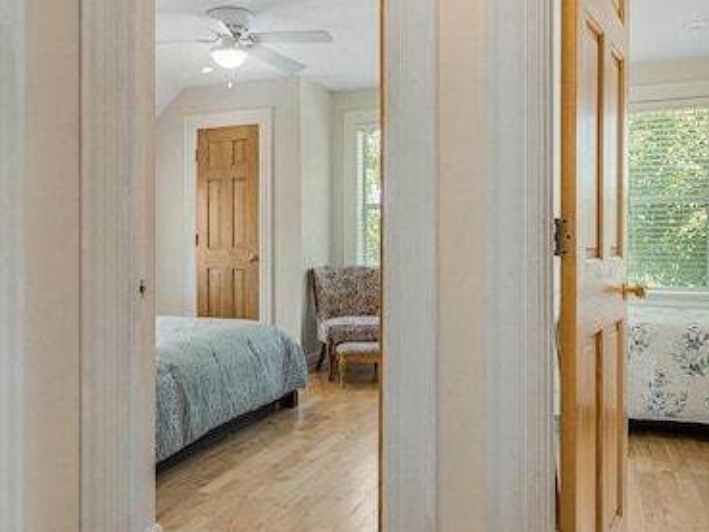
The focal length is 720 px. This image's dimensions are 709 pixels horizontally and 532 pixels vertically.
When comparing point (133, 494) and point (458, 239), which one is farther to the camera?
point (133, 494)

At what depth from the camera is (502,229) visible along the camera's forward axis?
1.64m

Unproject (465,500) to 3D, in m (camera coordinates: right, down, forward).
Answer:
(0.25, 0.53, 1.71)

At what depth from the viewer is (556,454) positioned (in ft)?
5.67

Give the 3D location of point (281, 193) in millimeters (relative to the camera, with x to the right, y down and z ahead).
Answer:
(-611, -606, 5926)

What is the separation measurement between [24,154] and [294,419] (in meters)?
2.96

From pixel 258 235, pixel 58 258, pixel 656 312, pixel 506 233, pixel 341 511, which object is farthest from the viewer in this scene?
pixel 258 235

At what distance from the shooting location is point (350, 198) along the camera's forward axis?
21.1 feet

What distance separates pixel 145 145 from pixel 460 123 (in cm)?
104

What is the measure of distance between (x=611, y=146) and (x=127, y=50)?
1.45m

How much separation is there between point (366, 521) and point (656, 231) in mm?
3799

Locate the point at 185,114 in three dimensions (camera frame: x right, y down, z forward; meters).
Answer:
(-1.49, -1.34, 6.19)

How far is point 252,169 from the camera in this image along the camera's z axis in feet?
19.6

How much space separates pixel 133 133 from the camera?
2.09m

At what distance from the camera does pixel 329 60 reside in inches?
209

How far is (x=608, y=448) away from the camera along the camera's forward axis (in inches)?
86.1

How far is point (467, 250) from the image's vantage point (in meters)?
1.68

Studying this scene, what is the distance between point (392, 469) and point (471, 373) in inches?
11.8

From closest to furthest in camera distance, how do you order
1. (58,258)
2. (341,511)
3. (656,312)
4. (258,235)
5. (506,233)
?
(506,233)
(58,258)
(341,511)
(656,312)
(258,235)

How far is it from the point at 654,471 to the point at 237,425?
2.17 metres

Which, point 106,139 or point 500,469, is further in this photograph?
point 106,139

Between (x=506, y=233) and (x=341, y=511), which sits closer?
(x=506, y=233)

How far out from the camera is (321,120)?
20.5ft
